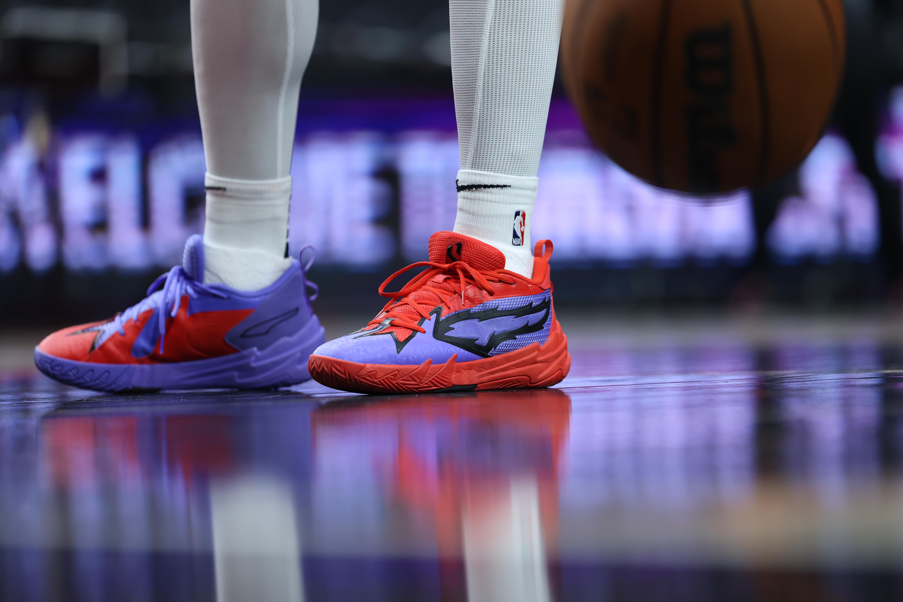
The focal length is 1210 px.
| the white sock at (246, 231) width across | 0.09 m |
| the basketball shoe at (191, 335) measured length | 0.32 m |
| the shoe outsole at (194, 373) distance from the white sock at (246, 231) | 0.17 m |
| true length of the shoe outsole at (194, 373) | 0.31 m |
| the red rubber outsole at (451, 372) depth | 1.21 m |
